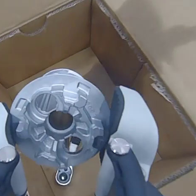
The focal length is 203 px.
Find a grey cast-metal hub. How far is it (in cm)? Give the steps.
Location: (58, 124)
Edge pixels: (37, 78), (83, 162)
Size in the image = √((83 − 37)² + (162 − 78)²) = 96 px
Physical size ≈ 5.4 cm
Distance = focal length × physical size ÷ size in the image = 203 × 5.4 ÷ 96 = 11.4 cm
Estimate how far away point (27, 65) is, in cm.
42.3
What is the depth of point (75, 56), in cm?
46.9
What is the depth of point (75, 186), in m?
0.382
